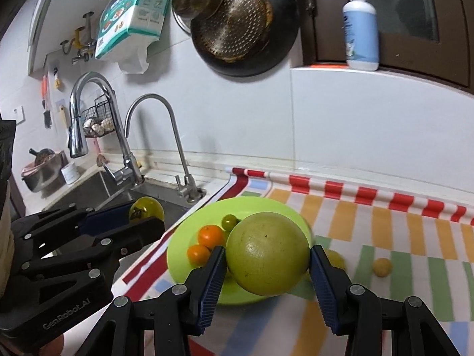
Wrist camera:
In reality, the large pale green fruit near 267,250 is 1.8 inches wide.
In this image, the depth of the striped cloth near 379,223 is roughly 13.1 inches.
